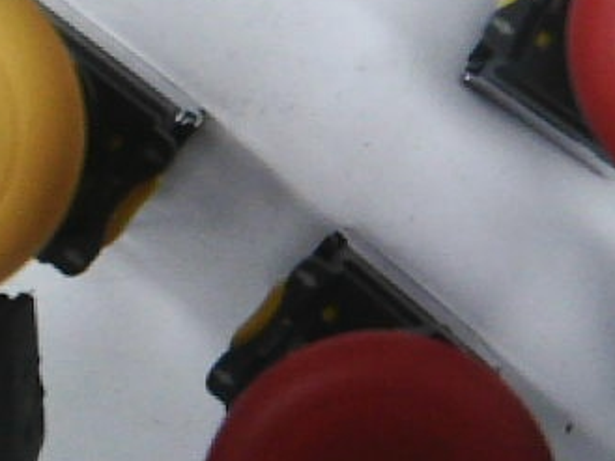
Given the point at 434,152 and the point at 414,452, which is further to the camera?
the point at 434,152

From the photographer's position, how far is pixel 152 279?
0.17 m

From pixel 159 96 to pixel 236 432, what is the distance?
5.9 cm

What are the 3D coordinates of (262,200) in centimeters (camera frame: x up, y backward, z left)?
(0.5, -16.8, 0.8)

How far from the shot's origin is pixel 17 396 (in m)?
0.10

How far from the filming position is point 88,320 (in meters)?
0.17

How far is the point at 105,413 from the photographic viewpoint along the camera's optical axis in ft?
0.57

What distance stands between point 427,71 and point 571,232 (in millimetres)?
40

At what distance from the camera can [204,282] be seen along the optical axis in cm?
17.0

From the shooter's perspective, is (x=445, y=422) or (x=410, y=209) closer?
(x=445, y=422)

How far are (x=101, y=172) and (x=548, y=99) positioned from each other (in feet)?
0.21

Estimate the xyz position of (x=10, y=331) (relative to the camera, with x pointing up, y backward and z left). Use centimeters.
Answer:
(-1.0, -9.8, 3.0)

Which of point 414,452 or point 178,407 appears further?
point 178,407

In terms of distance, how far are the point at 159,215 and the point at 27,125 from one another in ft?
0.26

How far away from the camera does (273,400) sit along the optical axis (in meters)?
0.10

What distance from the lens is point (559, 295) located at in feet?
0.55

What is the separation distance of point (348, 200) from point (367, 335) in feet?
0.23

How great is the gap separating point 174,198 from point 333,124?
32 mm

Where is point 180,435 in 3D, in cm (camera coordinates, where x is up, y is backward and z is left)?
(-3.7, -17.4, 2.3)

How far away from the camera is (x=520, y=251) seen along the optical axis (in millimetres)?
167

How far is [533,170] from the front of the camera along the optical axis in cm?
16.5
